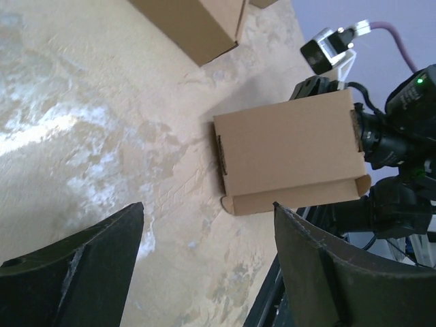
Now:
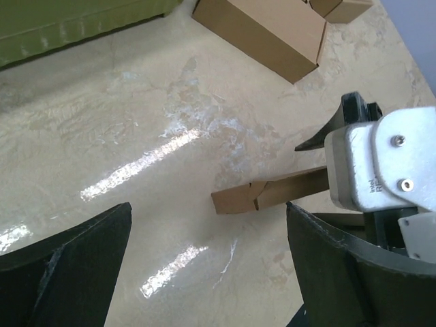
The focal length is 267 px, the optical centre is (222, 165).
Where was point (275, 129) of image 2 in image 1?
[172, 131]
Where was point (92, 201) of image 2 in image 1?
out of view
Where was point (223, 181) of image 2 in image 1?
[70, 226]
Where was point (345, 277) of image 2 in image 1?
on the gripper
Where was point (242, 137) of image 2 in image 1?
[116, 141]
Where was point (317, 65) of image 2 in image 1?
[235, 43]
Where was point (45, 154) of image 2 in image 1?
out of view
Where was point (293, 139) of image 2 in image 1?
[197, 147]
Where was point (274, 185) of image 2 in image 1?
moved
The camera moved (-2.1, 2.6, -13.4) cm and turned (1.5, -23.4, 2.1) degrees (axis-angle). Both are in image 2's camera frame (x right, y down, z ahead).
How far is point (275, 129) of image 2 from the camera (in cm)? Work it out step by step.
In image 1: (172, 131)
Lens distortion: small
Without the rotation = (172, 131) rotated by (-1.5, 23.4, -2.1) degrees = (281, 138)
Parallax in y = 138 - 129 = 9 px, too small to triangulate
Depth: about 37.4 cm
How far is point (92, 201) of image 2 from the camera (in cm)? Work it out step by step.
In image 1: out of view, so can't triangulate
Depth: about 25.3 cm
